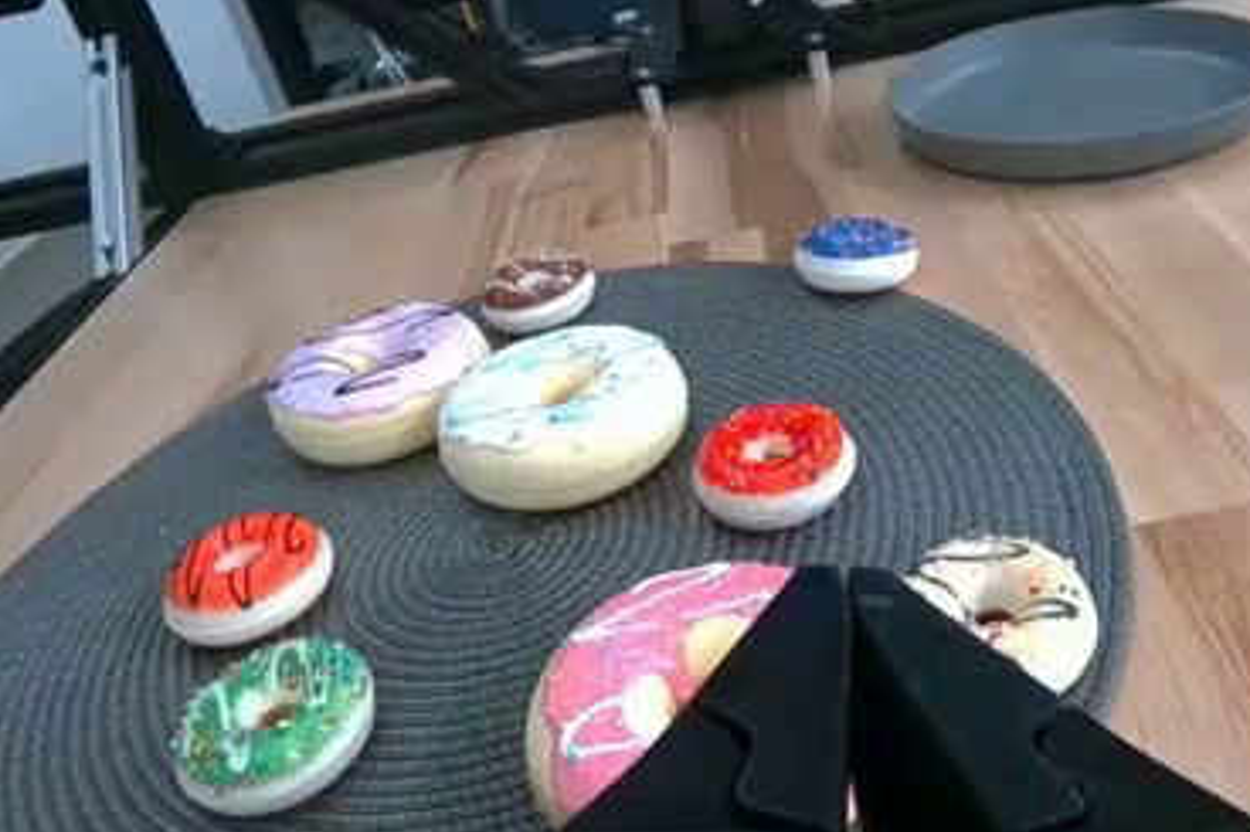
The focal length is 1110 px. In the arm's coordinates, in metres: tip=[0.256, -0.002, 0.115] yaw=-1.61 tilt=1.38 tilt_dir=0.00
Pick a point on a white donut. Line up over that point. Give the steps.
White donut: pixel (562, 422)
Spot straight below the gripper: below the picture
Offset right in the picture: about -0.091 m
Offset up in the picture: about 0.212 m
Picture right, in the arm's axes = (cos(yaw), sin(yaw)) = (cos(-1.61), sin(-1.61)) = (-0.039, -0.999)
Picture up, in the arm's axes = (-sin(yaw), cos(yaw)) = (0.999, -0.039)
Move = offset right * picture right + offset up * picture up = -0.091 * (-0.039, -0.999) + 0.212 * (0.999, -0.039) = (0.215, 0.083) m
Goal = tip + move = (0.256, -0.002) + (0.215, 0.083) = (0.471, 0.081) m
Distance to move = sqrt(0.215^2 + 0.083^2) = 0.230 m
Lined up to begin with (within 0.02 m)? 0.230 >= 0.02, so no
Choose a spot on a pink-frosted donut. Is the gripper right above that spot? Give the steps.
Pink-frosted donut: pixel (630, 670)
Spot straight below the gripper: below the picture
Offset right in the picture: about -0.060 m
Offset up in the picture: about 0.104 m
Picture right, in the arm's axes = (cos(yaw), sin(yaw)) = (cos(-1.61), sin(-1.61)) = (-0.039, -0.999)
Picture up, in the arm's axes = (-sin(yaw), cos(yaw)) = (0.999, -0.039)
Move = offset right * picture right + offset up * picture up = -0.060 * (-0.039, -0.999) + 0.104 * (0.999, -0.039) = (0.106, 0.056) m
Goal = tip + move = (0.256, -0.002) + (0.106, 0.056) = (0.362, 0.054) m
Distance to move = sqrt(0.106^2 + 0.056^2) = 0.120 m
Lined up (within 0.02 m)? 0.120 >= 0.02, so no
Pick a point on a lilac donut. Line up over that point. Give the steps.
Lilac donut: pixel (365, 382)
Spot straight below the gripper: below the picture
Offset right in the picture: about -0.170 m
Offset up in the picture: about 0.259 m
Picture right, in the arm's axes = (cos(yaw), sin(yaw)) = (cos(-1.61), sin(-1.61)) = (-0.039, -0.999)
Picture up, in the arm's axes = (-sin(yaw), cos(yaw)) = (0.999, -0.039)
Move = offset right * picture right + offset up * picture up = -0.170 * (-0.039, -0.999) + 0.259 * (0.999, -0.039) = (0.265, 0.160) m
Goal = tip + move = (0.256, -0.002) + (0.265, 0.160) = (0.521, 0.158) m
Distance to move = sqrt(0.265^2 + 0.160^2) = 0.310 m
Lined up to begin with (within 0.02 m)? 0.310 >= 0.02, so no
